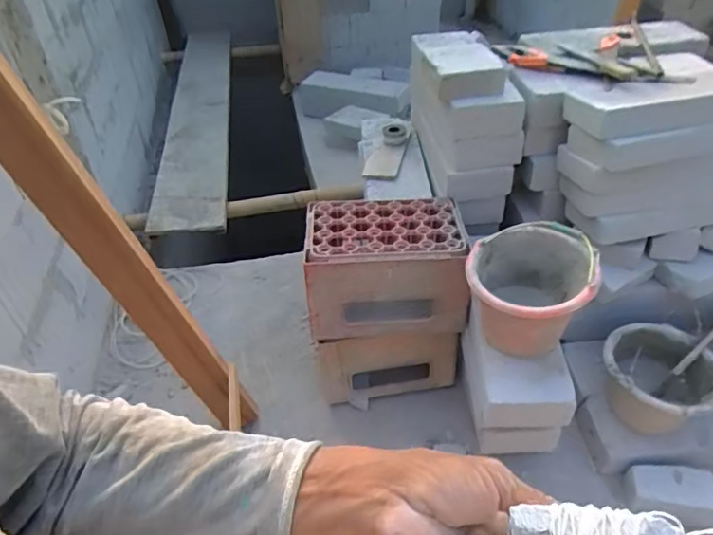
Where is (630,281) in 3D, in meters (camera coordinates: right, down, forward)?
(0.827, 0.041, 1.563)

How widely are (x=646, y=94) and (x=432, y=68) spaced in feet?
1.870

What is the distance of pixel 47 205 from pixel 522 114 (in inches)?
46.98

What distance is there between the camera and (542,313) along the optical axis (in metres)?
1.121

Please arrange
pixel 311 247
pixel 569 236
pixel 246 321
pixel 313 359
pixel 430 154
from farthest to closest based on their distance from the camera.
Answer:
pixel 246 321 > pixel 313 359 > pixel 430 154 > pixel 311 247 > pixel 569 236

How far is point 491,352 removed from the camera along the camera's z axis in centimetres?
133.7

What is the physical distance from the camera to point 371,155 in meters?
1.873

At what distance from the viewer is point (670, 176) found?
1.407 m

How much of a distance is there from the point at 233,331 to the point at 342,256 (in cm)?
90.7

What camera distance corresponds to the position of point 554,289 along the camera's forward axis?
1.344 metres

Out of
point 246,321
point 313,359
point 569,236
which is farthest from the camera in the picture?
point 246,321

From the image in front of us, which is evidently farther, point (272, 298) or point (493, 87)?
point (272, 298)

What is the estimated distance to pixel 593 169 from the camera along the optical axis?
1.405 metres

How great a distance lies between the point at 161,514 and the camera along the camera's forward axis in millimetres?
322

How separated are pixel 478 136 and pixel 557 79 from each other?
0.301 m

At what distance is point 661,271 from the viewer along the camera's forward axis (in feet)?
5.134

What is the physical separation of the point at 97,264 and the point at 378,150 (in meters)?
1.055

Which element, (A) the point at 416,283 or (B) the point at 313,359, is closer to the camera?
(A) the point at 416,283

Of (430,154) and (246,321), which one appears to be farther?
(246,321)

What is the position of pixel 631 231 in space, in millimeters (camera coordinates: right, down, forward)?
(796, -103, 1493)

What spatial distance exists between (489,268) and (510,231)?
114 mm

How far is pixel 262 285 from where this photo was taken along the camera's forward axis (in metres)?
2.210

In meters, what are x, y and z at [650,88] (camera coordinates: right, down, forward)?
(0.795, -0.483, 1.392)
